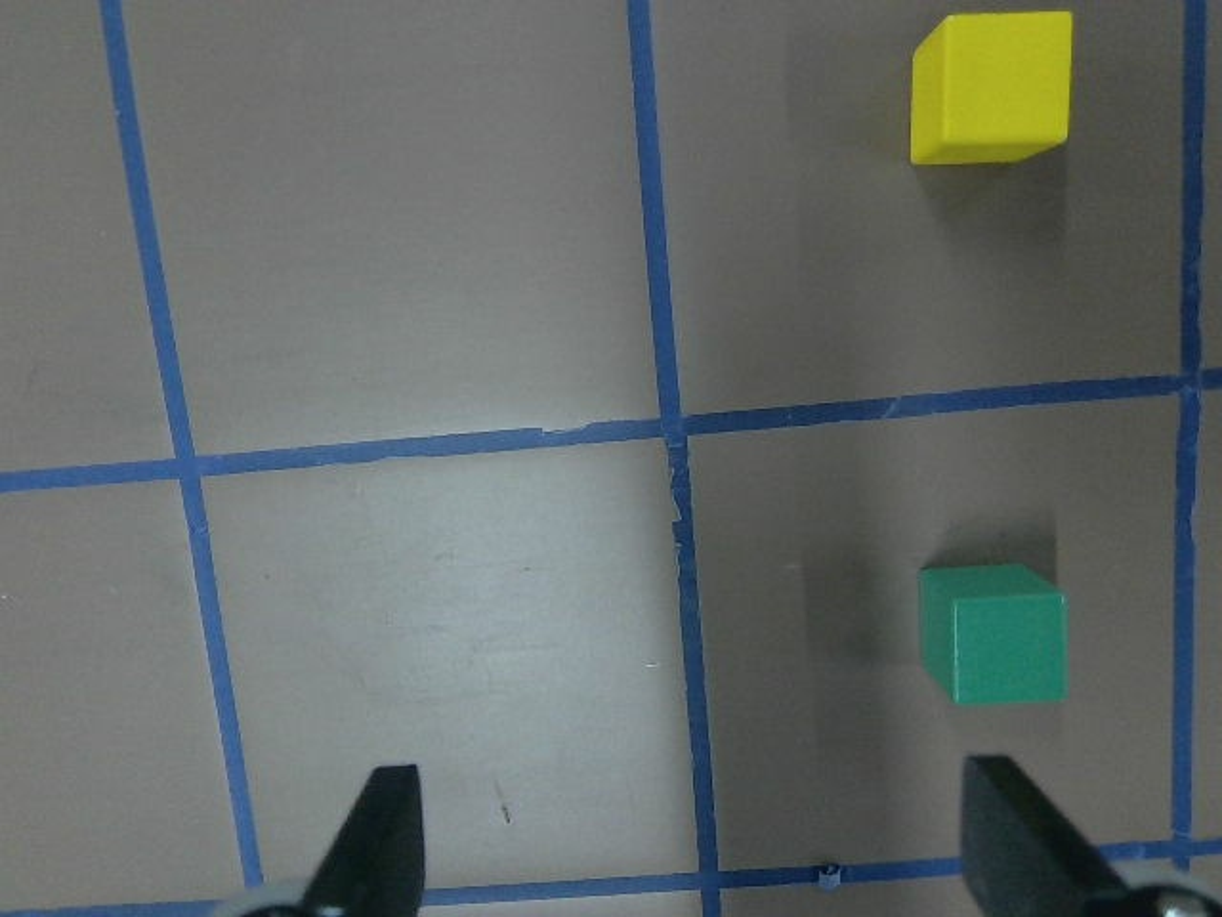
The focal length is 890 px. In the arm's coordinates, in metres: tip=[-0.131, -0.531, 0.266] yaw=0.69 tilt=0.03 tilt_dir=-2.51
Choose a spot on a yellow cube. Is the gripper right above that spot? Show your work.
Yellow cube: pixel (990, 71)
Going straight down, the gripper lands at: (661, 517)
Offset right in the picture ≈ 0.132 m
Offset up in the picture ≈ 0.187 m
Picture right, in the arm's axes = (cos(yaw), sin(yaw)) = (cos(0.69), sin(0.69)) = (0.771, 0.637)
Picture up, in the arm's axes = (-sin(yaw), cos(yaw)) = (-0.637, 0.771)
Move = offset right × picture right + offset up × picture up = 0.132 × (0.771, 0.637) + 0.187 × (-0.637, 0.771) = (-0.017, 0.228) m
Goal = tip + move = (-0.131, -0.531) + (-0.017, 0.228) = (-0.148, -0.303) m
Length of the move = √((-0.017)² + 0.228²) = 0.229 m
Lined up (within 0.02 m)? 0.229 ≥ 0.02, so no
